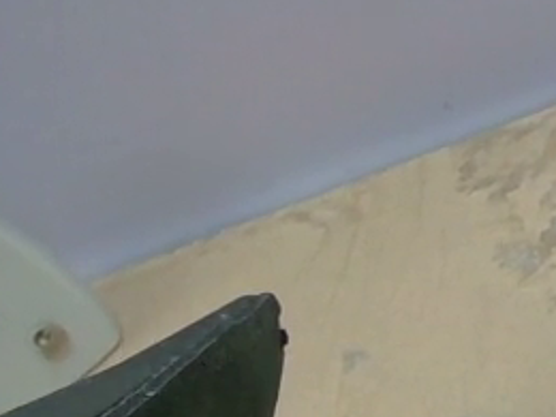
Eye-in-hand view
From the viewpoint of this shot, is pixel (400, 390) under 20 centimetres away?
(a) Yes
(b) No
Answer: b
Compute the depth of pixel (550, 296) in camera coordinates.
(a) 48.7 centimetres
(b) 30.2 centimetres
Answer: a
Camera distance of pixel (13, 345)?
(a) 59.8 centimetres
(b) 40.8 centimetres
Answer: a
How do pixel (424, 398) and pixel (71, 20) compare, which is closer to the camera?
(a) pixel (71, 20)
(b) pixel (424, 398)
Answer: b
